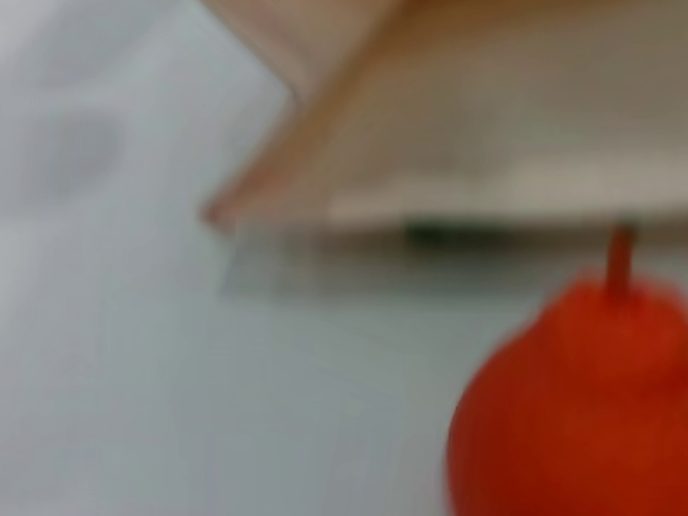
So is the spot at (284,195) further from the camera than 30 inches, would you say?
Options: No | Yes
No
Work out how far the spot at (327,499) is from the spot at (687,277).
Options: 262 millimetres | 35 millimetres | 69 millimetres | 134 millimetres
134 millimetres
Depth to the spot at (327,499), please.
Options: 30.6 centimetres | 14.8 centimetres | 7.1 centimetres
30.6 centimetres
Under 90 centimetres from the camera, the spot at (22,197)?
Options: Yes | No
Yes
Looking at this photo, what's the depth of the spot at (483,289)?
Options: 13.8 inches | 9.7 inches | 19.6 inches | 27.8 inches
13.8 inches
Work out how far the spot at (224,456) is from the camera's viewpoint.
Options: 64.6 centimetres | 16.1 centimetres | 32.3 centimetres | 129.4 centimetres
32.3 centimetres
